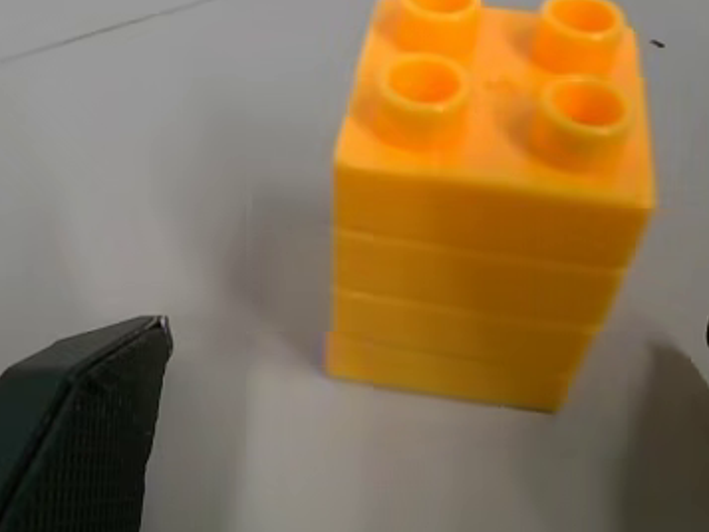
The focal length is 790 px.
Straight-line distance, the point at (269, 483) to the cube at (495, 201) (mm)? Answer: 44 mm
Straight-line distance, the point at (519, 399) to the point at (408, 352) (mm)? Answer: 17 mm
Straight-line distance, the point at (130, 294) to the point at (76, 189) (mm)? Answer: 23 mm
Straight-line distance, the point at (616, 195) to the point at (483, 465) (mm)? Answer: 39 mm
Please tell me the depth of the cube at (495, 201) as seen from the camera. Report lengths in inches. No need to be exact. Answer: 3 in
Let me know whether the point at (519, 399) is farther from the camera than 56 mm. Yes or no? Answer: yes
